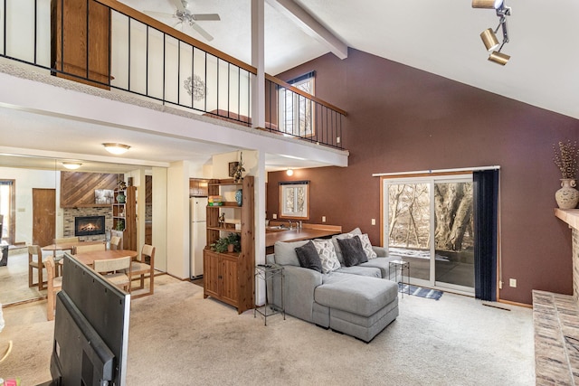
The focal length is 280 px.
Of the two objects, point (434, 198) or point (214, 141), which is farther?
point (434, 198)

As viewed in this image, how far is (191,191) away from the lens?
556 cm

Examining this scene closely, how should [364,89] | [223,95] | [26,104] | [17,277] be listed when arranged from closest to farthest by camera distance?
[26,104] < [17,277] < [364,89] < [223,95]

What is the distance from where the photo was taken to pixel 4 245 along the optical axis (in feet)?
13.6

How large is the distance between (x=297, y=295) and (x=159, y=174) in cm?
396

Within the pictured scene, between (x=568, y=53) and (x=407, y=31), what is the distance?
1.88 metres

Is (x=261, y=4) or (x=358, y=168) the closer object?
(x=261, y=4)

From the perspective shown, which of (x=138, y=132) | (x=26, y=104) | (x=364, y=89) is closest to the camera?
(x=26, y=104)

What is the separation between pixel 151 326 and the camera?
3.43 m

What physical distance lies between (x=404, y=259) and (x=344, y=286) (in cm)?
257

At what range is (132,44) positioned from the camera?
207 inches

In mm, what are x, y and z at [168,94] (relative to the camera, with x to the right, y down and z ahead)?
(-2557, -2087, 5961)

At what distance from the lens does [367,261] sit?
4.93m

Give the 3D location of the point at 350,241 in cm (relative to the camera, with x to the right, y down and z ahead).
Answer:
(106, 85, 490)

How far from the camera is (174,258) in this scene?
562 centimetres

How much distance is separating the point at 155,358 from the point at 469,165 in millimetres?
5038

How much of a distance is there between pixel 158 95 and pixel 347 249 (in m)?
4.87

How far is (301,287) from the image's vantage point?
3680 mm

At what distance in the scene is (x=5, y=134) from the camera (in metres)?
3.06

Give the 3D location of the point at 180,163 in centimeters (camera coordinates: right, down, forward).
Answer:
(-210, -57, 541)

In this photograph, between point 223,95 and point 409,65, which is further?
point 223,95

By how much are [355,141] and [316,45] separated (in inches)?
92.9

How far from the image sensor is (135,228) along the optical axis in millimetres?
6285
